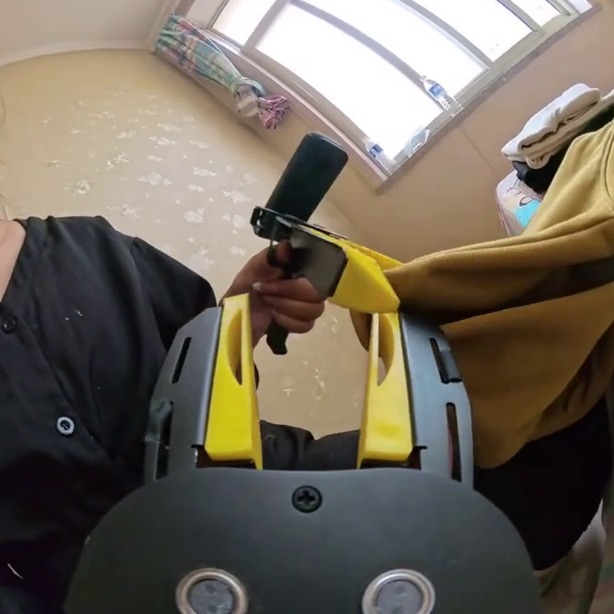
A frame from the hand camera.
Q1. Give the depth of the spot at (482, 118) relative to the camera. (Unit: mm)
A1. Depth: 1014mm.

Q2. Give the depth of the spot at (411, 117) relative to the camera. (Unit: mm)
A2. Depth: 1295mm.

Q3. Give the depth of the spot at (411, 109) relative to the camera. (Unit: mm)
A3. Depth: 1266mm.

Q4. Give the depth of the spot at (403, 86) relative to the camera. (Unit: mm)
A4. Depth: 1206mm.

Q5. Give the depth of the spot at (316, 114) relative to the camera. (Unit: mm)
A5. Depth: 1502mm.

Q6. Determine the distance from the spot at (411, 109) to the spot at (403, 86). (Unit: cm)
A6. Around 16.7cm.

